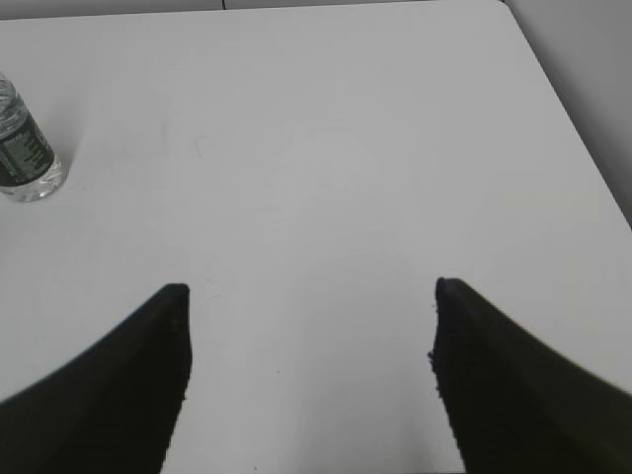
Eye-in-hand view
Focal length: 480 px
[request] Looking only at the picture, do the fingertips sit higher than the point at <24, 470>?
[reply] yes
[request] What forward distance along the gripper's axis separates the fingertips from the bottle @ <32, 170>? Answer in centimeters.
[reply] approx. 31 centimeters
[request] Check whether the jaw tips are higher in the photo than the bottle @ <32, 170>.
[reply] no
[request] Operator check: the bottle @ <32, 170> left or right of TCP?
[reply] left
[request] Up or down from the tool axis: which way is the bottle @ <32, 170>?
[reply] down
